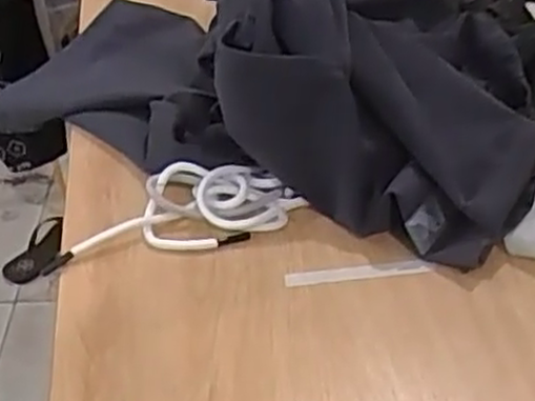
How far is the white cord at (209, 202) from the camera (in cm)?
53.6
